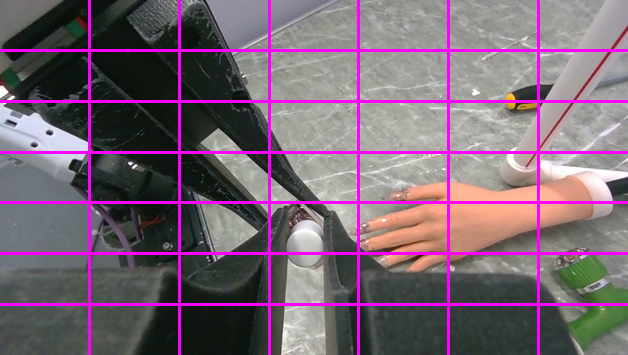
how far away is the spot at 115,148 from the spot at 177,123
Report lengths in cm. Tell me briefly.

Roughly 3.4 centimetres in a straight line.

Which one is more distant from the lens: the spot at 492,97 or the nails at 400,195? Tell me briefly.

The spot at 492,97 is deeper.

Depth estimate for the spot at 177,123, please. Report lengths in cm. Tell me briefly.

Approximately 14.2 centimetres.

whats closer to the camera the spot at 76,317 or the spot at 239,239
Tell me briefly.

I'd say the spot at 76,317.

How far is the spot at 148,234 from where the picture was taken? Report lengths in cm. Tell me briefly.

Estimated at 45.6 centimetres.

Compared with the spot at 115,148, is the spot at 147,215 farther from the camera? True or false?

true

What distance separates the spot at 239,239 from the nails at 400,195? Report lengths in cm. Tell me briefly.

Straight line: 22.3 centimetres.

